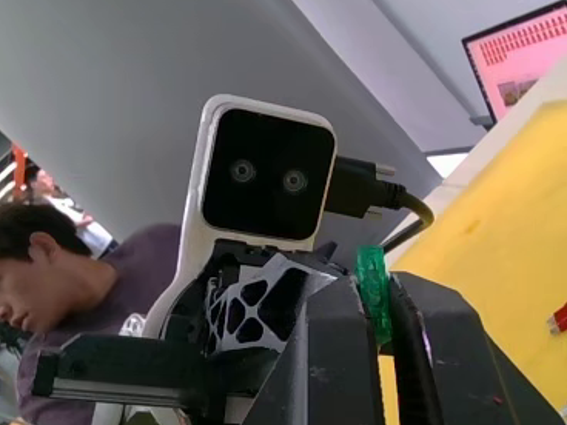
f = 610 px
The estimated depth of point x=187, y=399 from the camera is 15.8 cm.
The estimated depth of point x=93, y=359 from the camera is 15.7 cm.
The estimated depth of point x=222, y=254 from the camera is 19.9 cm.
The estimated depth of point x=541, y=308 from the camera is 39.2 cm.
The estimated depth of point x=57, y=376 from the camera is 15.5 cm.
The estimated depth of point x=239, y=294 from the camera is 17.0 cm.
